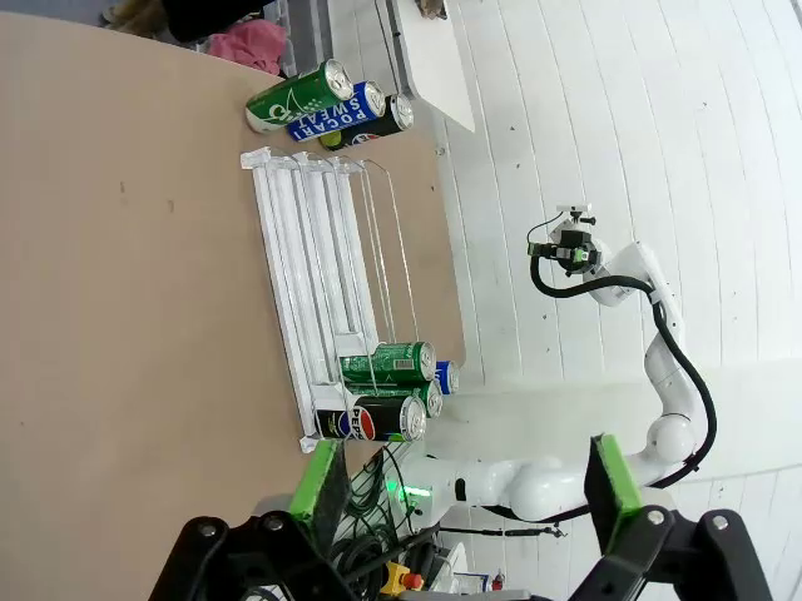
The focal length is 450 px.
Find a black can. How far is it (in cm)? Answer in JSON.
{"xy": [391, 418], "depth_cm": 51.1}
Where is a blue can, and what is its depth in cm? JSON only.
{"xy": [366, 107], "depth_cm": 53.0}
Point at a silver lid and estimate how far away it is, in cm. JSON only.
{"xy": [338, 80], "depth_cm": 46.0}
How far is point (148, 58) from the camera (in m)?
0.37
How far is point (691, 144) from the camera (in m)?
1.49
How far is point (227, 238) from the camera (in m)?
0.47
